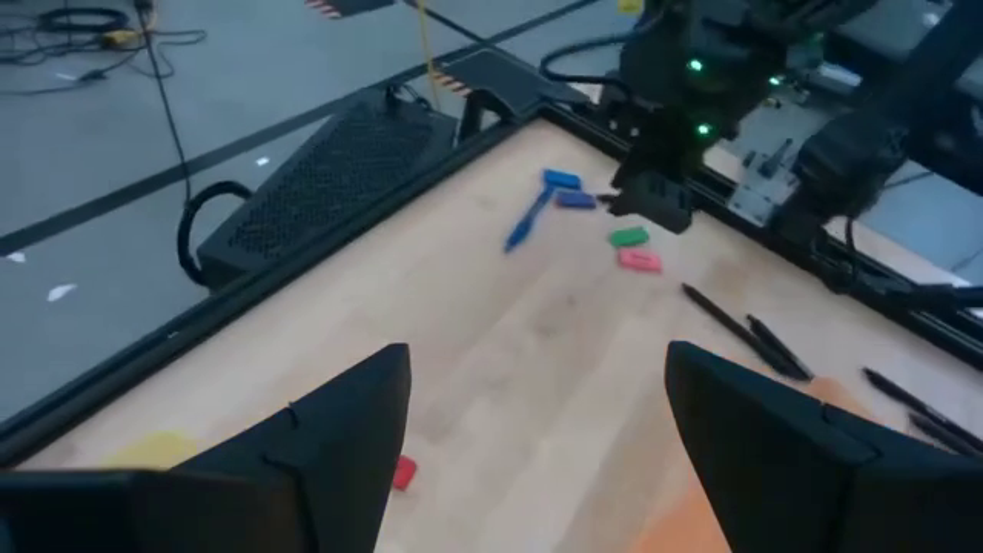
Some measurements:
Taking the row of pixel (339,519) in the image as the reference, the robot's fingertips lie above it.
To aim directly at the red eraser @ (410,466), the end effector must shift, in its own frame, down.
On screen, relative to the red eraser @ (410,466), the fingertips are higher.
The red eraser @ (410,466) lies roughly 283 millimeters from the fingertips.
